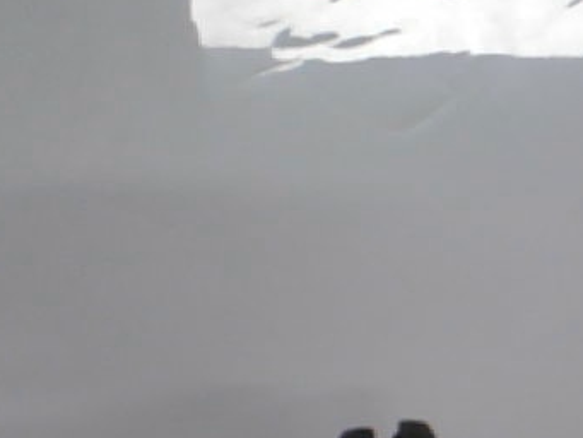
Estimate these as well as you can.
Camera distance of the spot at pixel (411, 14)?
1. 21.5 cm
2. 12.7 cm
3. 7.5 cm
1.
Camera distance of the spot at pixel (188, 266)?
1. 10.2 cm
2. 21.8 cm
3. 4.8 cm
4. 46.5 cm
2.
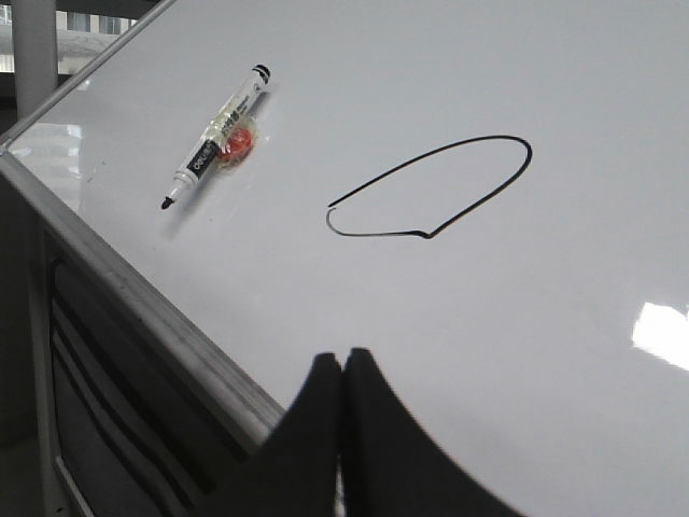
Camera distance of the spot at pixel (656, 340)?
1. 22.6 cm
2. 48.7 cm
1.
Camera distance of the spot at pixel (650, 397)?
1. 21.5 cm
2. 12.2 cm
1.
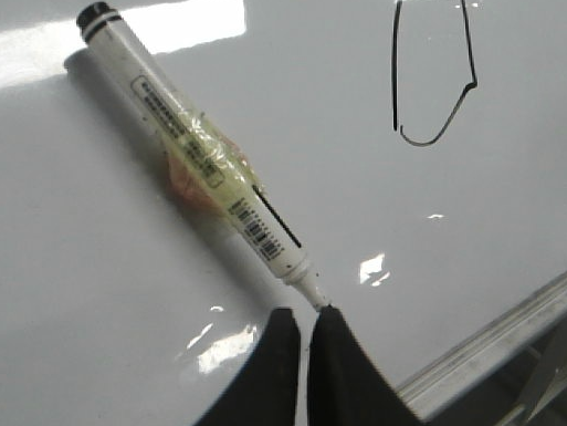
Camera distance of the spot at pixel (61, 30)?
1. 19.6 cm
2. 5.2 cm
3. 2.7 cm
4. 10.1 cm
1.
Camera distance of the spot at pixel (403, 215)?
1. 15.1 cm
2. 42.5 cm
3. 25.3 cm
3.
